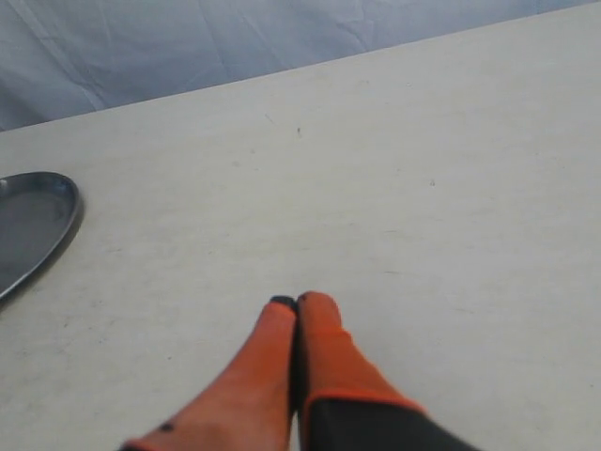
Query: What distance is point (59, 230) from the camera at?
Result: 472mm
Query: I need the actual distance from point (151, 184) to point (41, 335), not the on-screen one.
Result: 191mm
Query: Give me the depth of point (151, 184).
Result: 506mm
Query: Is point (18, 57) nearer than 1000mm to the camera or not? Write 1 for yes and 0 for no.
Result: 1
